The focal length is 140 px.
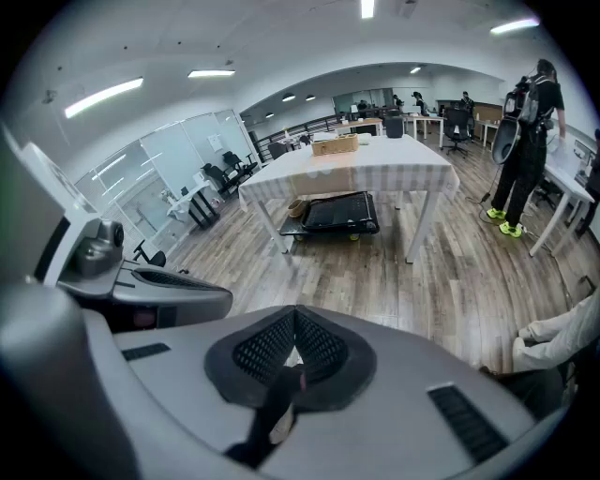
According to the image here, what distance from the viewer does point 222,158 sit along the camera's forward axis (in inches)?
137.27

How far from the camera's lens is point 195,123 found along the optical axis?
257.1 cm

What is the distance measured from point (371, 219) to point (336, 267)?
0.49 metres

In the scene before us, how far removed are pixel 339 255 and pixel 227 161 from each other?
13.145 feet

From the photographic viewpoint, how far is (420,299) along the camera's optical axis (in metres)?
0.71

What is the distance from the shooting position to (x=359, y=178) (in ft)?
2.05

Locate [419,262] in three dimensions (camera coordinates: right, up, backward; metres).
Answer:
(0.933, -0.195, -0.884)

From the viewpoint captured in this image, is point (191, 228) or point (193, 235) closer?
point (193, 235)

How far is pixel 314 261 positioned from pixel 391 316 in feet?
2.38

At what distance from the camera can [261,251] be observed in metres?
1.54

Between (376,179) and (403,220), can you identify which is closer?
(376,179)

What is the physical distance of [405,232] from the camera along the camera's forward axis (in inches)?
43.79

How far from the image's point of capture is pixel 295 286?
43.27 inches

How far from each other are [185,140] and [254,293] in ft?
12.70

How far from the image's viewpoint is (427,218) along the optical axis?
0.63 metres

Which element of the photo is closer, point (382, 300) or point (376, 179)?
point (376, 179)

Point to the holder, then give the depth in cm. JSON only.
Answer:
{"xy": [334, 144], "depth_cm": 80.4}

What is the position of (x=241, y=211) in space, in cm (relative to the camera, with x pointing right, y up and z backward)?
(-107.4, 48.0, -256.8)
